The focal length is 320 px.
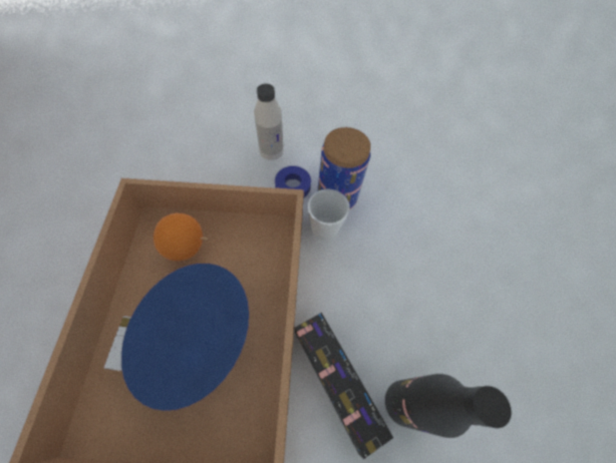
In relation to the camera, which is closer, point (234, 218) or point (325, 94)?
point (234, 218)

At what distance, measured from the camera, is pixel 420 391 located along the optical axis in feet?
1.118

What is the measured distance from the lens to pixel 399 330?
508 millimetres

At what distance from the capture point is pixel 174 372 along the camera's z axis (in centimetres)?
42.2

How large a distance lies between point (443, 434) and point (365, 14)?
98.7cm

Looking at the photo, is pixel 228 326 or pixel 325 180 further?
pixel 325 180

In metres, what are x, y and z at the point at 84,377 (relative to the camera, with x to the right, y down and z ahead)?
(-0.315, 0.206, 0.458)

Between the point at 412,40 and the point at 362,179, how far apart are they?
21.90 inches

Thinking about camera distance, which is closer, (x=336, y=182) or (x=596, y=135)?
(x=336, y=182)

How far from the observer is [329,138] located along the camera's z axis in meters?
0.494

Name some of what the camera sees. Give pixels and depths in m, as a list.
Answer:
- cup (328, 212): 0.580 m
- jar (344, 162): 0.476 m
- bottle (268, 123): 0.567 m
- plate (184, 336): 0.444 m

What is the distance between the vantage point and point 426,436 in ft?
1.457

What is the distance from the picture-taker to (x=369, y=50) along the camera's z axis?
82.6cm

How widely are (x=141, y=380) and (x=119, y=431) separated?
0.086 meters

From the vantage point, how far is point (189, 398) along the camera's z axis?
1.255ft

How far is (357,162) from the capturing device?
0.477m

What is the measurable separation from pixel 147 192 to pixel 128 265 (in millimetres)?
127

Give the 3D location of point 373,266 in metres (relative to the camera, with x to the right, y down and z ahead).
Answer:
(0.112, 0.061, 0.556)
